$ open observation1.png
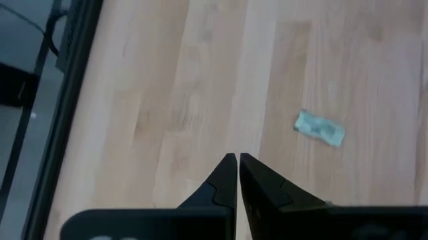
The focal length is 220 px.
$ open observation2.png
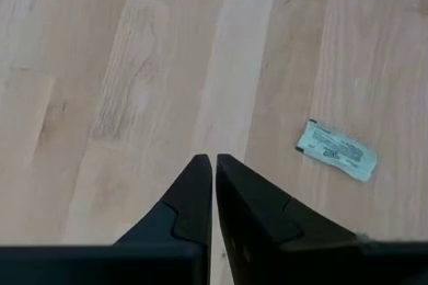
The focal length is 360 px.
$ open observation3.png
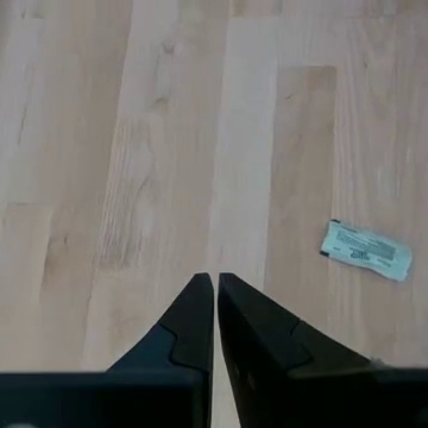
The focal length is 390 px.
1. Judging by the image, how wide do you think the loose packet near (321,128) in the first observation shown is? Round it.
Roughly 3 cm
